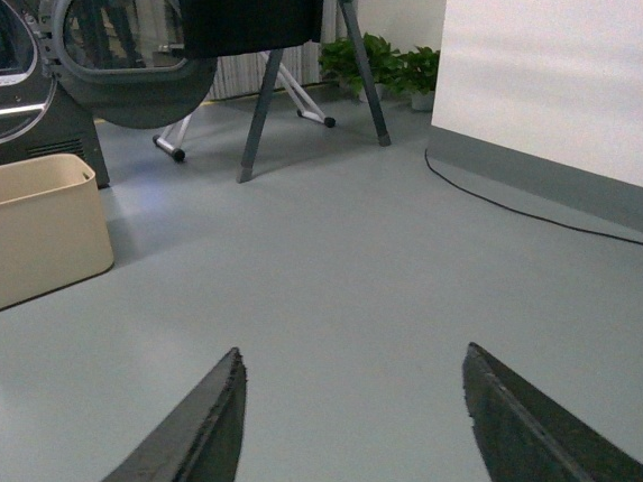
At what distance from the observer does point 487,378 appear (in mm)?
87

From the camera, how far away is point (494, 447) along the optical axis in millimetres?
85

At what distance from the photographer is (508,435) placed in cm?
8.0

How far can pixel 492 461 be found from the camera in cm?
8.6

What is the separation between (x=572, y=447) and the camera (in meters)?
0.068

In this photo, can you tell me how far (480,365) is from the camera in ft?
0.297

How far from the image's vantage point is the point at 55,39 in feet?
4.072

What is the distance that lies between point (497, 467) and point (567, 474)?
21mm

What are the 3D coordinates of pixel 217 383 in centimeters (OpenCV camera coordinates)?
(-2.0, 2.7, 8.4)

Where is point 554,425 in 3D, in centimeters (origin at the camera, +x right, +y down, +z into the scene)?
(3.8, 3.0, 7.2)

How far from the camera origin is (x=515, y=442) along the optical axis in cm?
7.8

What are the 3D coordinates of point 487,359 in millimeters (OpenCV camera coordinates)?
(34, 24, 92)

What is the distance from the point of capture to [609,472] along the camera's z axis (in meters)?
0.063
